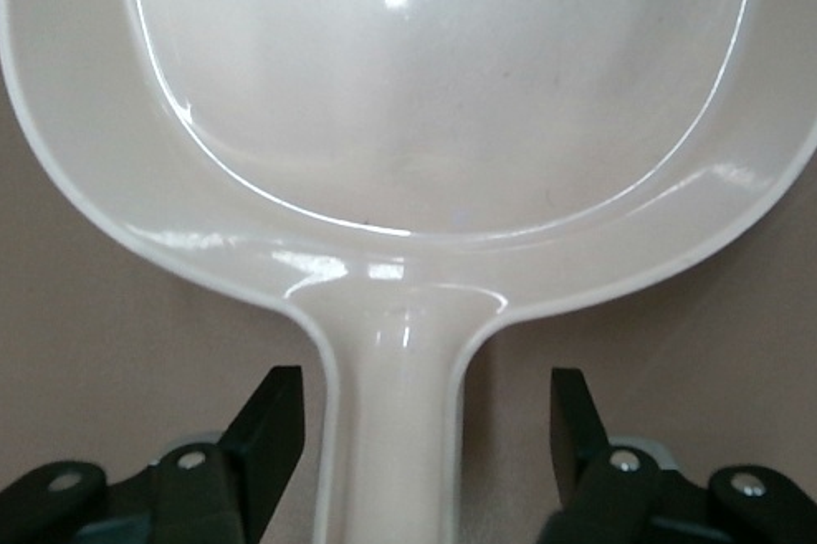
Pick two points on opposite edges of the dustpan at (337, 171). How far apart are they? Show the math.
Actual size ~ 18.0 cm
Edges: (48, 171), (797, 171)
Size in the image = 797 - 48 = 749 px
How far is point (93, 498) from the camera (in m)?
0.10
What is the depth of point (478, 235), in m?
0.19
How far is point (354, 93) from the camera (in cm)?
19.7
